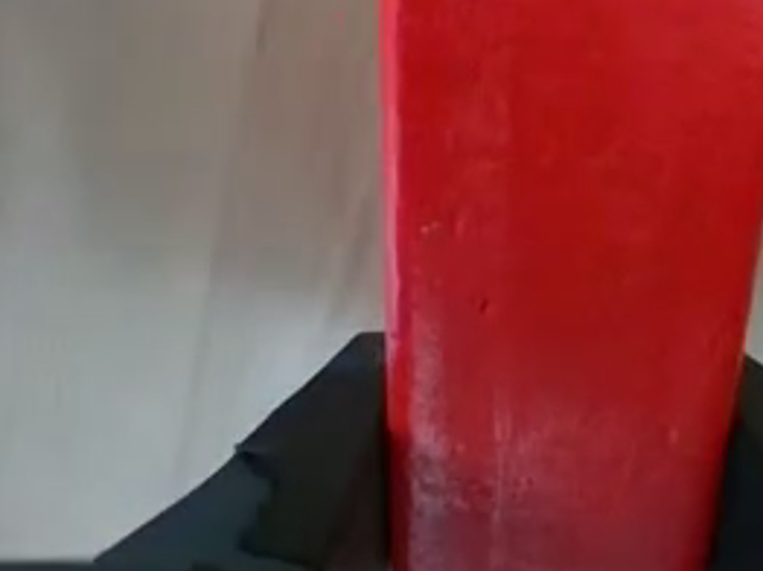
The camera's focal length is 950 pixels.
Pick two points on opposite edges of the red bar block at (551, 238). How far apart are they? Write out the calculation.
Physical size: about 2.8 cm
Endpoints: (389, 235), (756, 242)
Size in the image = sqrt((756 - 389)^2 + (242 - 235)^2) = 367 px
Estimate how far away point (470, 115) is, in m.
0.068
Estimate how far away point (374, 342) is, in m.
0.102
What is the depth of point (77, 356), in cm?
11.6
